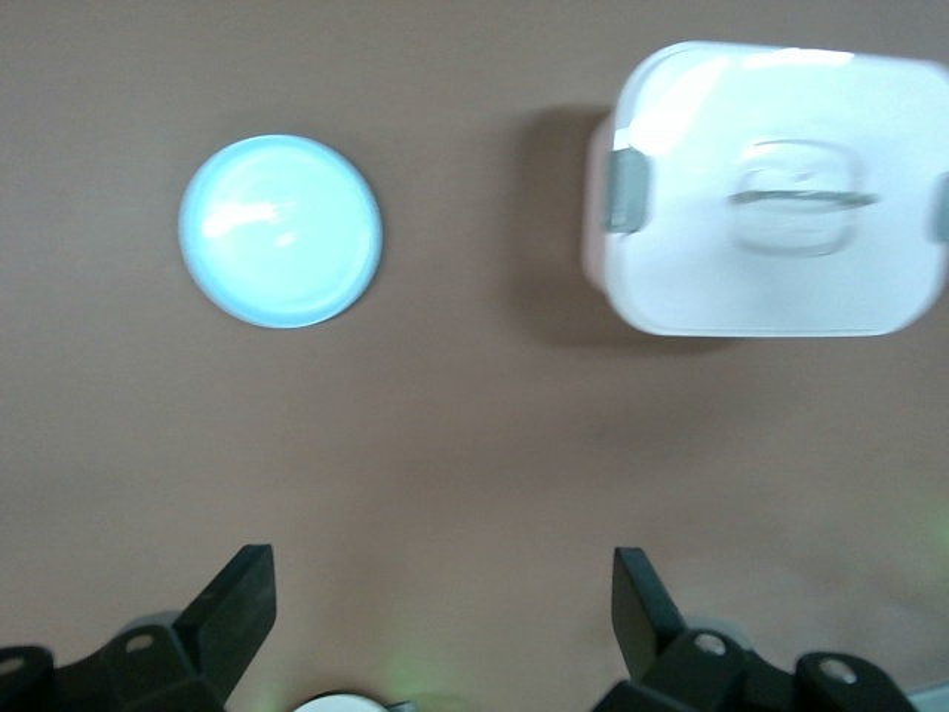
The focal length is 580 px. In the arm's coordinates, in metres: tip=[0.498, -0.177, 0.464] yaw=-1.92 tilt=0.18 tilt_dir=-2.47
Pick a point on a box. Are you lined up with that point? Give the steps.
Box: pixel (697, 267)
Going straight down, the gripper lands at: (403, 344)
Offset right in the image ≈ 0.251 m
Offset up in the image ≈ 0.079 m
Image right, in the arm's axes = (cos(yaw), sin(yaw)) = (cos(-1.92), sin(-1.92)) = (-0.342, -0.940)
Image up, in the arm's axes = (-sin(yaw), cos(yaw)) = (0.940, -0.342)
Move = offset right · image right + offset up · image up = 0.251 · (-0.342, -0.940) + 0.079 · (0.940, -0.342) = (-0.012, -0.263) m
New position = tip + move = (0.498, -0.177) + (-0.012, -0.263) = (0.486, -0.440) m
Distance to move = √((-0.012)² + (-0.263)²) = 0.263 m
Lined up (within 0.02 m)? 0.263 ≥ 0.02, so no
